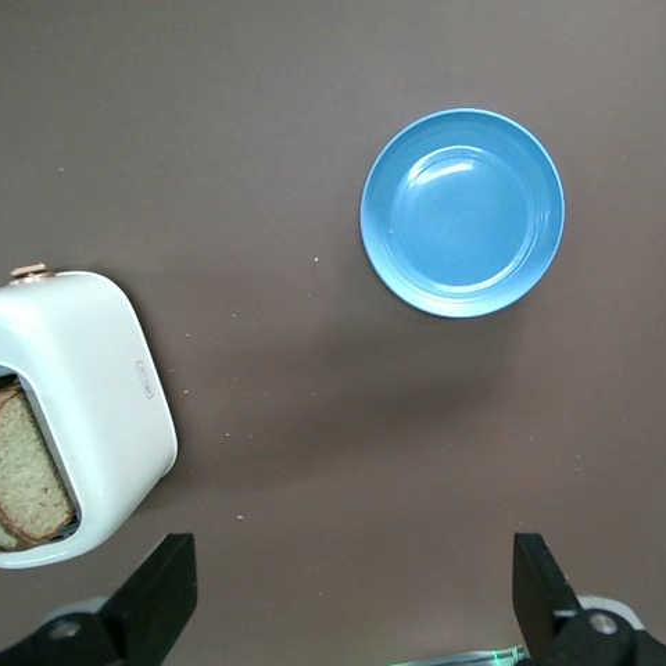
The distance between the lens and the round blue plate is 533 millimetres.
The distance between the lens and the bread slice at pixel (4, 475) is 366 millimetres.
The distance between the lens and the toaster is 413 millimetres.
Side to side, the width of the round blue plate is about 197 millimetres.
